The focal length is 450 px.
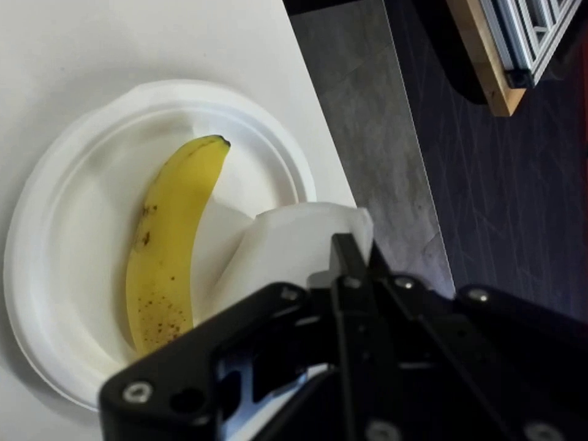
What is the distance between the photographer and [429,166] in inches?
78.44

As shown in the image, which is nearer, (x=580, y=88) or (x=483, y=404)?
(x=483, y=404)

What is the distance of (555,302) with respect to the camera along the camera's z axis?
320.8 cm

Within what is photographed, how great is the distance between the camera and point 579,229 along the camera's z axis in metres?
3.22

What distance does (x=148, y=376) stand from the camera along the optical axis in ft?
0.29

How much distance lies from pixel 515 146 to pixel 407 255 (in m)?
0.95

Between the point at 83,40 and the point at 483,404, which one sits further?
the point at 83,40

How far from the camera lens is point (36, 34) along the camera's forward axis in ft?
0.75

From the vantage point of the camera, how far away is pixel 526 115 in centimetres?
244.5

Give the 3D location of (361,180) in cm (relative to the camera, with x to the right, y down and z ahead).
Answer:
(25.3, -15.3, 172.9)

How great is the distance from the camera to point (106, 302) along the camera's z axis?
281 mm

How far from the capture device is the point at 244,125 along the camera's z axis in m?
0.31

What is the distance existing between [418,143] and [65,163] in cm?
180.9

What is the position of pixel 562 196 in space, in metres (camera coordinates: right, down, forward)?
(1.687, -0.153, 2.935)

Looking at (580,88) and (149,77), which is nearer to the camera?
(149,77)

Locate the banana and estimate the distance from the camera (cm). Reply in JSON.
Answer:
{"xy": [174, 244], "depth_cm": 26.8}

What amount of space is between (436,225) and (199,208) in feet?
6.44

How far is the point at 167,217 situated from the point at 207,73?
0.337 ft
